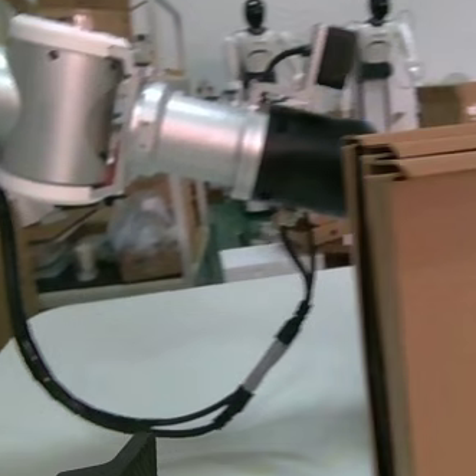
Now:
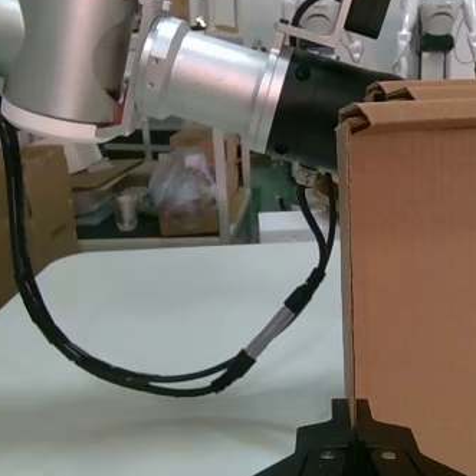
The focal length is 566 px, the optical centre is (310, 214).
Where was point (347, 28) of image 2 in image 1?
[318, 82]
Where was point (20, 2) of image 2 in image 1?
[15, 79]
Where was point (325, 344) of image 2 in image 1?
[313, 372]
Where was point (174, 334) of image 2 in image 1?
[165, 378]
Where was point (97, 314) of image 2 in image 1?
[83, 367]
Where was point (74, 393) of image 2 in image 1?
[75, 446]
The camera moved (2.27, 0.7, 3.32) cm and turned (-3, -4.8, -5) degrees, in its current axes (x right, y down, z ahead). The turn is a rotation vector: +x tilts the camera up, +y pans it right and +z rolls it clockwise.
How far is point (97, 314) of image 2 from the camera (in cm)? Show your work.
Same point in image 1: (83, 367)
Lens distortion: small
Without the rotation = (83, 367) rotated by (3, 4.8, 5) degrees = (128, 314)
Shift in x = 128 − 97 = 31 px
Pixels from centre = 128 − 310 = -182 px
Depth = (focal length × move right − pixels from centre × move ahead) ÷ shift = (566 × 2.27 − (-182) × 3.32) ÷ 31 = (1284.82 − (-604.24)) ÷ 31 = 1889.06 ÷ 31 = 60.9 cm
